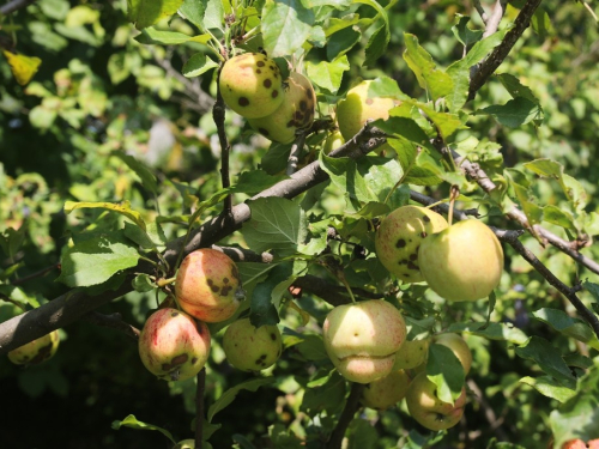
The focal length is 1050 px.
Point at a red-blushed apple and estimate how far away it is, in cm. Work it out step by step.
Pixel: (363, 339)
Endpoints: (340, 372), (388, 303)
Size in pixels = sqrt((388 - 340)**2 + (372 - 303)**2) = 84 px
Physical size ~ 6.3 cm
Distance from the camera = focal length * physical size / size in pixels = 1050 * 6.3 / 84 = 78.8 cm
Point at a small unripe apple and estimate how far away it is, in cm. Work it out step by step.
Pixel: (461, 261)
Endpoints: (421, 267), (502, 255)
Size in pixels = sqrt((502 - 421)**2 + (267 - 255)**2) = 82 px
Physical size ~ 5.7 cm
Distance from the camera = focal length * physical size / size in pixels = 1050 * 5.7 / 82 = 73.0 cm
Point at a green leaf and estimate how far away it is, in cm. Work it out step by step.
Pixel: (96, 260)
Endpoints: (58, 278), (134, 248)
Size in pixels = sqrt((134 - 58)**2 + (278 - 248)**2) = 82 px
Physical size ~ 6.3 cm
Distance from the camera = focal length * physical size / size in pixels = 1050 * 6.3 / 82 = 80.7 cm
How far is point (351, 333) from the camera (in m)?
0.78
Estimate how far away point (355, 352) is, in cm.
78.2
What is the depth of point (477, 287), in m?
0.72
